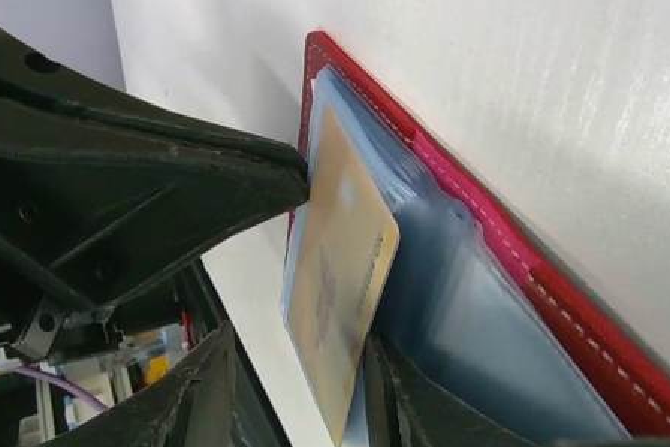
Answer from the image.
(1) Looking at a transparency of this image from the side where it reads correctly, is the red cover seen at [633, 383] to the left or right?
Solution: right
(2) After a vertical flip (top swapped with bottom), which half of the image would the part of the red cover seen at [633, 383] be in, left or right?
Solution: right
